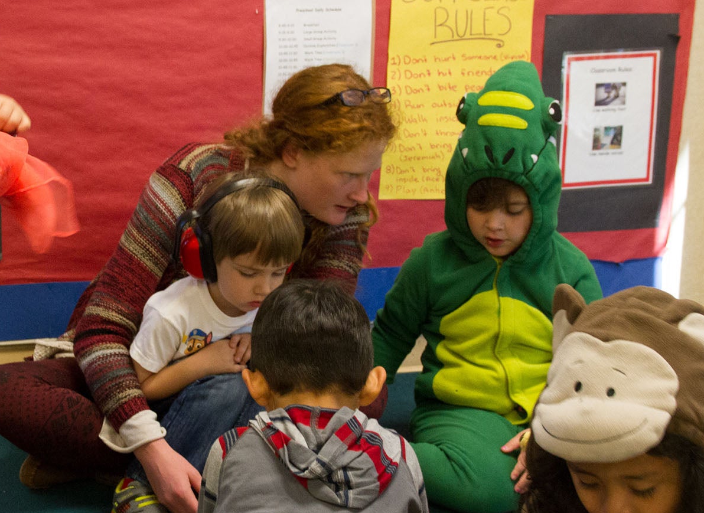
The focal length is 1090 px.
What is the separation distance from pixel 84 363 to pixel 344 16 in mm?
1075

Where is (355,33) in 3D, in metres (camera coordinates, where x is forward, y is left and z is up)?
(2.61, -0.01, 0.53)

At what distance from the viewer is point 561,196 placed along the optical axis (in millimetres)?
2853

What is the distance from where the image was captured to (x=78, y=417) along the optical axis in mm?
2027

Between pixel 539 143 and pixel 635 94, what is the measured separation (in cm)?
89

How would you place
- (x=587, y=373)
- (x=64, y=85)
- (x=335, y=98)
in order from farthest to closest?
1. (x=64, y=85)
2. (x=335, y=98)
3. (x=587, y=373)

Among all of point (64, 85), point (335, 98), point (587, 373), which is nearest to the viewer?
point (587, 373)

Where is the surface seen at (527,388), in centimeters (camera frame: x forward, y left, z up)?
(223, -36, -27)

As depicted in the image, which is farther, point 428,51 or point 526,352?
point 428,51

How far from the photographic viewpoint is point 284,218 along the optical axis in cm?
186

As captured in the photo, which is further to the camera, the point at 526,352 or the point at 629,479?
the point at 526,352

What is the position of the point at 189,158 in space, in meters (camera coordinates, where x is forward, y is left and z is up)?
(2.13, 0.32, 0.19)

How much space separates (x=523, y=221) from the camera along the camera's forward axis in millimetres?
2156

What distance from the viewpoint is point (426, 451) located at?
212 cm

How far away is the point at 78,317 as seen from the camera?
226cm

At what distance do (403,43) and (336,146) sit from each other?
740 mm

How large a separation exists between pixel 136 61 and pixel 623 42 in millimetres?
1245

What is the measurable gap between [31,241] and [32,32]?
95 cm

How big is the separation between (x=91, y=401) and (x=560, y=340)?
1.09 meters

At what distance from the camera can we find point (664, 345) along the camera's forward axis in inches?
46.4

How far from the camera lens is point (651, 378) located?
1159mm

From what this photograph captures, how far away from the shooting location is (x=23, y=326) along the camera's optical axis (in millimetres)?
2533
